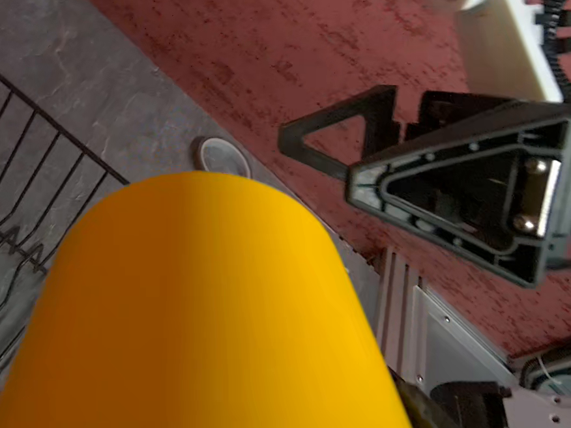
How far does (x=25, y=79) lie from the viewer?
18.44 inches

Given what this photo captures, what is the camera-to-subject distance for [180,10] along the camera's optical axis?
0.652 meters

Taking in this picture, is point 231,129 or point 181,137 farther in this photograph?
point 231,129

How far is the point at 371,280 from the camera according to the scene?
28.79 inches

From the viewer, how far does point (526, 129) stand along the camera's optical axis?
0.588ft

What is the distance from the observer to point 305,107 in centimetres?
69.8

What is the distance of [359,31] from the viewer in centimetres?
61.5

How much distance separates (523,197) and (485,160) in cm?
1.8

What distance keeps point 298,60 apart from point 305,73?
0.80 inches

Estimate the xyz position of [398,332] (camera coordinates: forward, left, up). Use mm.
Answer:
(706, -154, -157)

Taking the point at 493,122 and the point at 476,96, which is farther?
the point at 476,96

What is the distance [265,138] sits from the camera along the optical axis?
2.447 ft

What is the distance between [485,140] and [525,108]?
0.021 metres

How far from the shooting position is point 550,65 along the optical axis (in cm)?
23.6

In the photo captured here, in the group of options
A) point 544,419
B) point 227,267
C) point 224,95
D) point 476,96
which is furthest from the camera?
point 224,95

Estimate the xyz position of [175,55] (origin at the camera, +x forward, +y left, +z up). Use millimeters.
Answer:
(696, 185, 249)

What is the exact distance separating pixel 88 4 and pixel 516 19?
0.593 m

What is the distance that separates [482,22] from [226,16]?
0.490m

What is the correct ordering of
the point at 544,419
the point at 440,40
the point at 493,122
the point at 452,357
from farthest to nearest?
the point at 452,357, the point at 440,40, the point at 544,419, the point at 493,122

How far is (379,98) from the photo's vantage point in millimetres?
278

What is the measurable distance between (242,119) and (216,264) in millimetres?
681

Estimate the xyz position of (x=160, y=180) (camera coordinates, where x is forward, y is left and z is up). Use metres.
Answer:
(0.098, 0.029, 0.007)

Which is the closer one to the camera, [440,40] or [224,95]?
[440,40]
